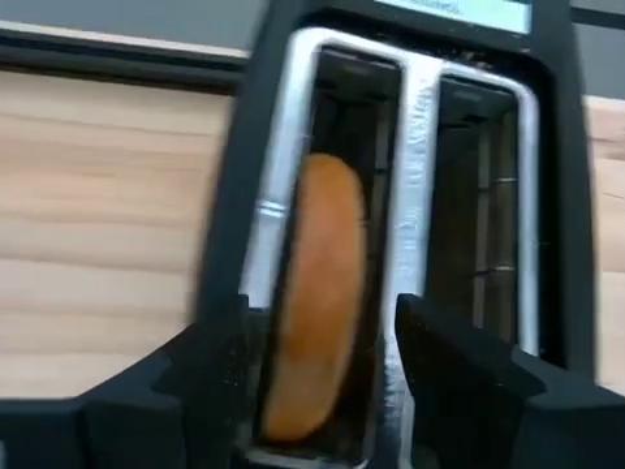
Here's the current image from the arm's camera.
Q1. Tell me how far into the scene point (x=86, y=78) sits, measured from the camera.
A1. ~29.2 cm

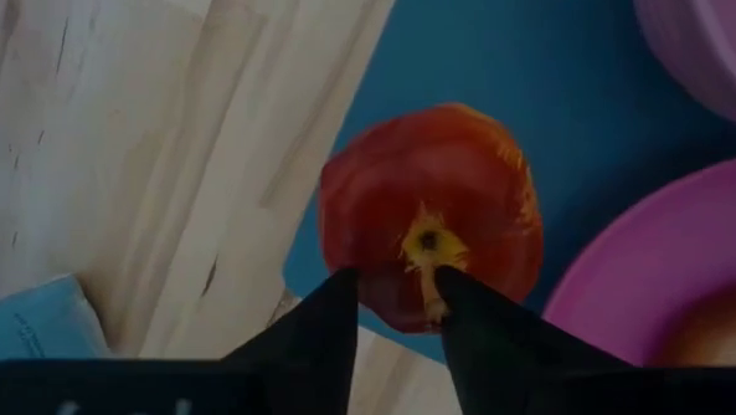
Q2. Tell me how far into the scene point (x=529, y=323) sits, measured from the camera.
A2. ~7.1 cm

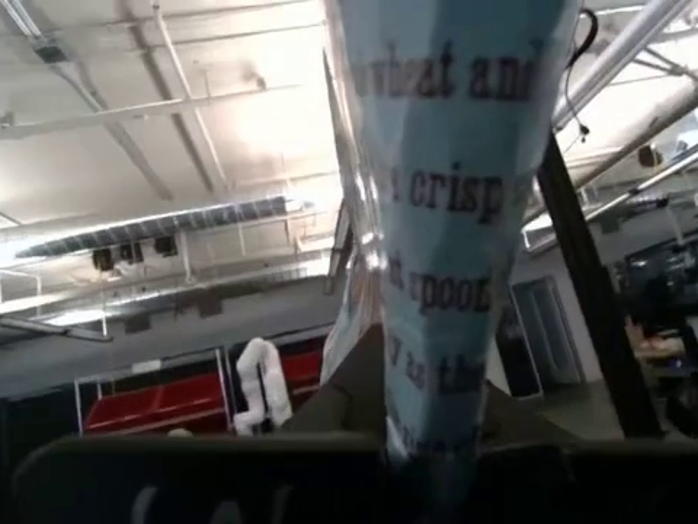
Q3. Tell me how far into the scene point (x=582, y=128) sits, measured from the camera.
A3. ~384.8 cm

